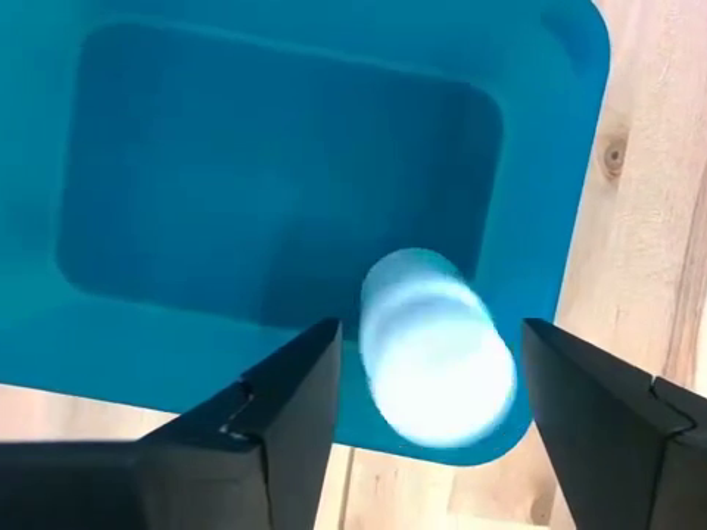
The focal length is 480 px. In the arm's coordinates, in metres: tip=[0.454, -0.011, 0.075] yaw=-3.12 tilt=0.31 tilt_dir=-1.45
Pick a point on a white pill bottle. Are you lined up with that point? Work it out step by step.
White pill bottle: at (433, 349)
Where the gripper would land: (443, 344)
Gap right in the picture ~ -0.002 m
Gap up in the picture ~ 0.001 m
Picture right, in the arm's axes = (cos(yaw), sin(yaw)) = (cos(-3.12), sin(-3.12)) = (-1.000, -0.022)
Picture up, in the arm's axes = (-sin(yaw), cos(yaw)) = (0.022, -1.000)
Move = gap right * picture right + gap up * picture up = -0.002 * (-1.000, -0.022) + 0.001 * (0.022, -1.000) = (0.002, -0.001) m
New position = tip + move = (0.454, -0.011) + (0.002, -0.001) = (0.456, -0.012) m
Length of the move = sqrt(0.002**2 + (-0.001)**2) = 0.002 m
Lined up (within 0.02 m)? 0.002 < 0.02, so yes
